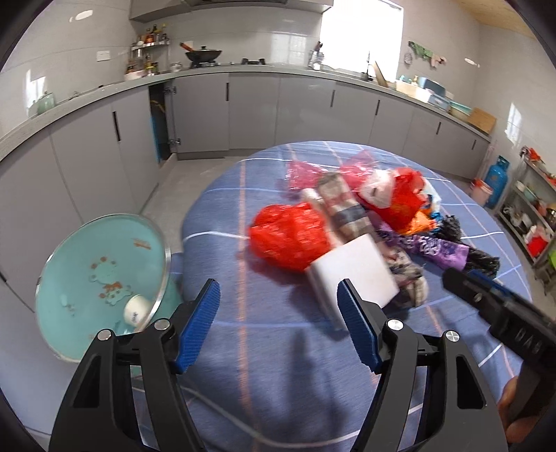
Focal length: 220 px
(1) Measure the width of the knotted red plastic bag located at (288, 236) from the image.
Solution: My estimate is 6.1 cm.
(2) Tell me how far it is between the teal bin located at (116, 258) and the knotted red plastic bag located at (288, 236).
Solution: They're about 30.3 cm apart.
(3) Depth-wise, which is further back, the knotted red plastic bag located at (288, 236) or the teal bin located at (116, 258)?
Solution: The teal bin, I'd say.
